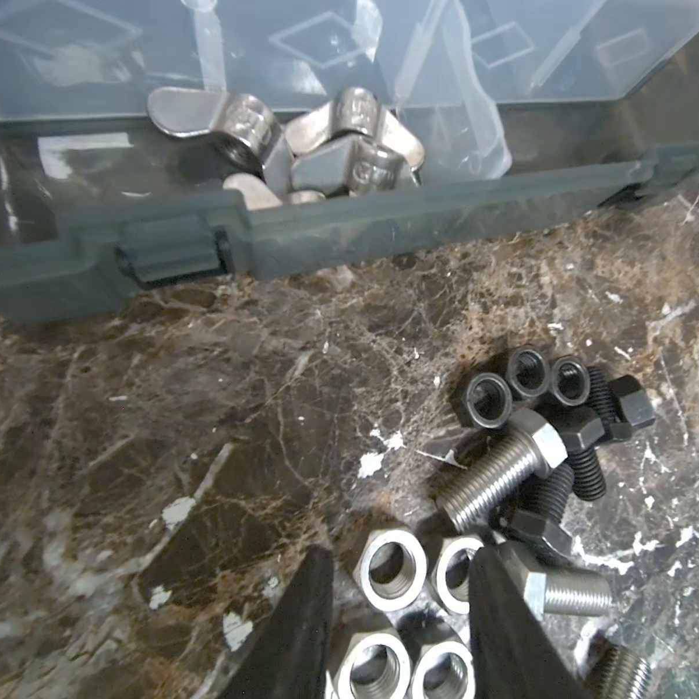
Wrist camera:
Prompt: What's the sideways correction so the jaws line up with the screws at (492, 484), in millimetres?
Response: 34 to the right

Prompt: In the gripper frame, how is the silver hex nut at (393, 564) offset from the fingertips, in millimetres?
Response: 2 to the left, 41 down, 33 forward

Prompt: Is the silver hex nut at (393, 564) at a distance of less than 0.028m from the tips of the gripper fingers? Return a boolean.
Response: False

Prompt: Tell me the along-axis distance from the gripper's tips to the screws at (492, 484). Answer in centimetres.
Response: 4.5

